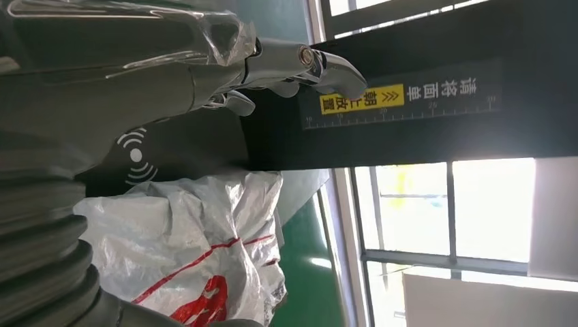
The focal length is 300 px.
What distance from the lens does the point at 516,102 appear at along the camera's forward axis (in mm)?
257

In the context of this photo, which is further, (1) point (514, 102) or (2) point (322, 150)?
(2) point (322, 150)

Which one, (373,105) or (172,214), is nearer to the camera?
(172,214)

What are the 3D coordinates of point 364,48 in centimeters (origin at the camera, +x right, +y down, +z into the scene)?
(7.7, -12.1, 30.2)

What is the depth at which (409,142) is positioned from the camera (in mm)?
308

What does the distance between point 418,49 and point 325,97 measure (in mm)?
106

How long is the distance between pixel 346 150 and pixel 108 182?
241 mm

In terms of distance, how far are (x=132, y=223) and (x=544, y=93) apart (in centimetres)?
34.0

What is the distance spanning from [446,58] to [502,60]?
0.044 m

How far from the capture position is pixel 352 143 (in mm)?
338

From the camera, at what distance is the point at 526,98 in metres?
0.253

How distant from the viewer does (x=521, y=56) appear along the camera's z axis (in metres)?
0.246

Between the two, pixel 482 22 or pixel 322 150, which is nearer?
pixel 482 22

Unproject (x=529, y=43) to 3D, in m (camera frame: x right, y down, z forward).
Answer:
(0.199, -0.101, 0.241)

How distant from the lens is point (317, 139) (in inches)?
14.05

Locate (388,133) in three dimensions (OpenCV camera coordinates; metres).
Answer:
(0.107, -0.035, 0.315)

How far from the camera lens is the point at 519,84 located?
252 mm

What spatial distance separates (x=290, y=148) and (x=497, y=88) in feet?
0.736

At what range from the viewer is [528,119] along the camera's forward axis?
0.839 ft

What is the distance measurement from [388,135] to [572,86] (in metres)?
0.150

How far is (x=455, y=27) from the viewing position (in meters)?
0.262
